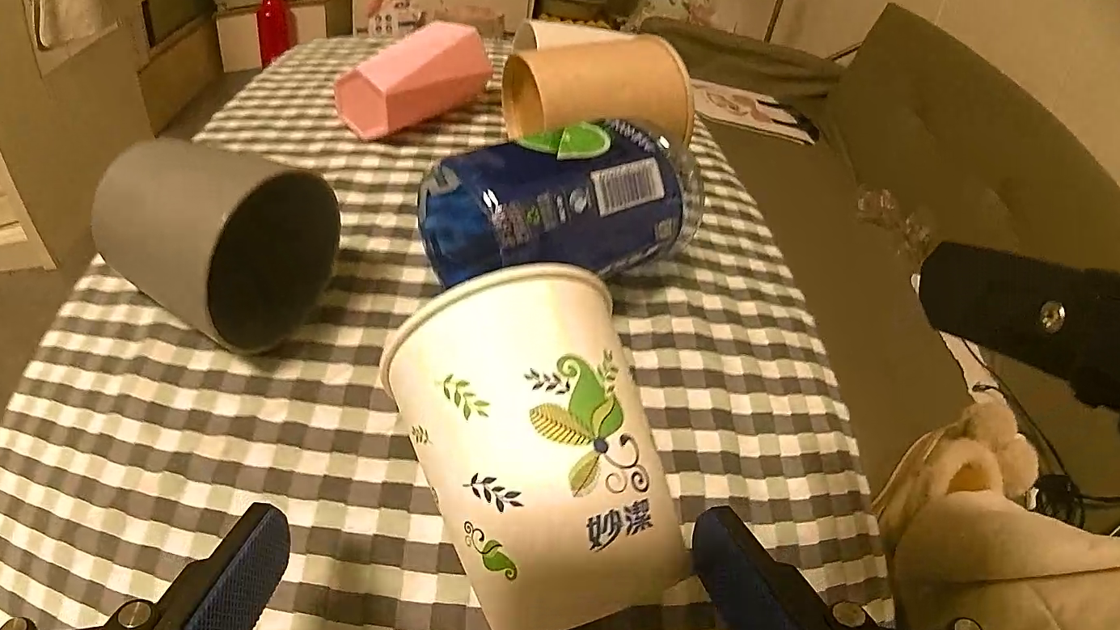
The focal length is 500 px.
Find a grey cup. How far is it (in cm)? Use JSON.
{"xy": [246, 247], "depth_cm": 19.4}
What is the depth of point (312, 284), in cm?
19.5
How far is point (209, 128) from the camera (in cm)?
29.1
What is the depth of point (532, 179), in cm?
15.8
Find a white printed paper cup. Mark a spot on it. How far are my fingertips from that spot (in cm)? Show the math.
Where the fingertips would meet: at (488, 498), depth ≈ 13.1 cm
White printed paper cup: at (510, 382), depth ≈ 10.8 cm
Forward = object depth − fingertip depth = 10.8 − 13.1 = -2.3 cm
Right of the fingertips ≈ 0.5 cm
Down from the fingertips ≈ -3.2 cm
Distance = √(forward² + right² + down²) = √((-2.3)² + 0.5² + (-3.2)²) = 4.0 cm
